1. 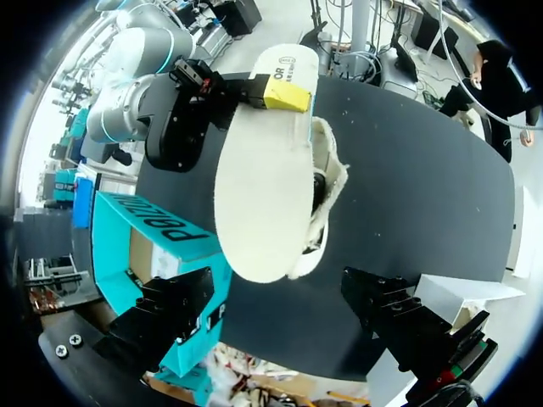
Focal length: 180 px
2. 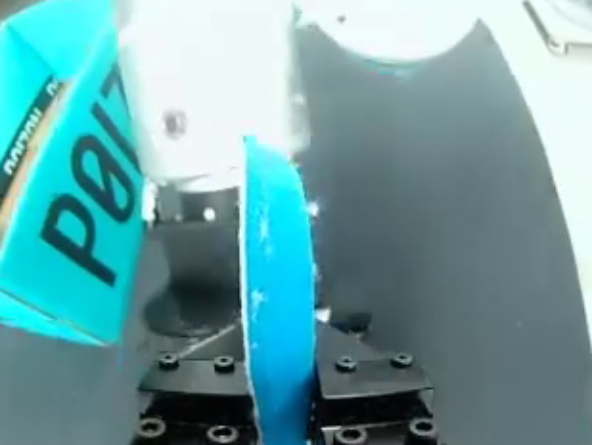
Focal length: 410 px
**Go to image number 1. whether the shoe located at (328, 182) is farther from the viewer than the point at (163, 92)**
Yes.

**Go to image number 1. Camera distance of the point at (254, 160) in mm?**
141 mm.

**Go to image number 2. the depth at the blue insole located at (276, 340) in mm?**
84 mm.

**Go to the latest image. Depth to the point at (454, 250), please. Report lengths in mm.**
321 mm.

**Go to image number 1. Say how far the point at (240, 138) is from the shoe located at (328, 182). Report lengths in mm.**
138 mm.

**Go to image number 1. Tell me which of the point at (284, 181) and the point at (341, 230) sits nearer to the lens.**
The point at (284, 181).

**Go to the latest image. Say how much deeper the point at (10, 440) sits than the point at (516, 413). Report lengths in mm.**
54 mm.

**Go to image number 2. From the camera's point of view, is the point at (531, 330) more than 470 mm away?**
No.

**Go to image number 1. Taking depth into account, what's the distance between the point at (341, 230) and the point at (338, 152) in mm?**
140 mm.

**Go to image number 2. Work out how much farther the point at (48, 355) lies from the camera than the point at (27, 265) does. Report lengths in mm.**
108 mm.

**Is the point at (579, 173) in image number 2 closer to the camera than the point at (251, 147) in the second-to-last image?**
No.

